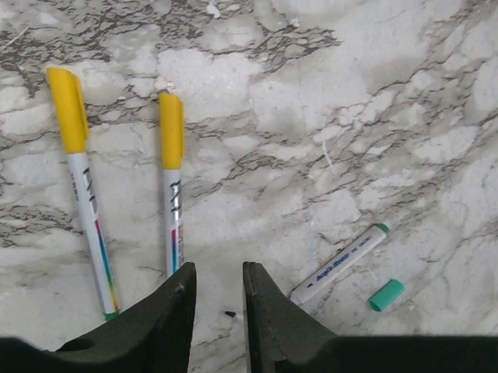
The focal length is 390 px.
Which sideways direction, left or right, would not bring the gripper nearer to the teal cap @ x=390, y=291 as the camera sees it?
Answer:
left
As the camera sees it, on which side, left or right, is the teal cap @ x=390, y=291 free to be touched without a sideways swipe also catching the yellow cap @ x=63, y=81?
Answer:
right
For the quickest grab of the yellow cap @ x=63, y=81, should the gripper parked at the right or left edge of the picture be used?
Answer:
left
